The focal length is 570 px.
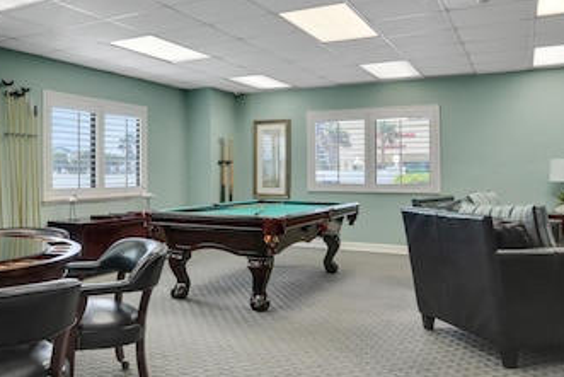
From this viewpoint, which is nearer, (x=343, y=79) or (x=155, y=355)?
(x=155, y=355)

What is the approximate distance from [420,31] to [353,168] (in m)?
3.47

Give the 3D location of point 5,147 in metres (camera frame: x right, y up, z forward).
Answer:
(-3.02, 0.45, 5.81)

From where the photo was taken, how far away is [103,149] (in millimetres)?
7310

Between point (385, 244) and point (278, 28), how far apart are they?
14.3 feet

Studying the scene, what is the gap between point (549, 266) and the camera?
392 centimetres

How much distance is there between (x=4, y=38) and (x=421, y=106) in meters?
5.80

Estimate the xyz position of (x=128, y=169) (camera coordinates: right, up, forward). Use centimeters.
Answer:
(-218, 27, 779)

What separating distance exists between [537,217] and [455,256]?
610 mm

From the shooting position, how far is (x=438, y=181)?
8602 millimetres

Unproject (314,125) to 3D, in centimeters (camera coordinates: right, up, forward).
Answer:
(48, 102, 922)

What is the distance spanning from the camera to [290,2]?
464cm

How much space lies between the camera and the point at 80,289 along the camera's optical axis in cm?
230

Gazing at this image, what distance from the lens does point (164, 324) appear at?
4.51m

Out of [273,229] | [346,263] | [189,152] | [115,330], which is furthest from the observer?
[189,152]

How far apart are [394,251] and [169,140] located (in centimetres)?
375

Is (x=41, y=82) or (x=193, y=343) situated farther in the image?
(x=41, y=82)

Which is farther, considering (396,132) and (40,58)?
(396,132)

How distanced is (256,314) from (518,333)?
1999 mm

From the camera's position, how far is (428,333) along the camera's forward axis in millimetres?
4546

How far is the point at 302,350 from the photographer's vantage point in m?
4.01

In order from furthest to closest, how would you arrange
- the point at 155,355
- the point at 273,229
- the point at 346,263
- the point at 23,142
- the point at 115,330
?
the point at 346,263 > the point at 23,142 > the point at 273,229 > the point at 155,355 > the point at 115,330

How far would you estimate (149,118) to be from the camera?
8180mm
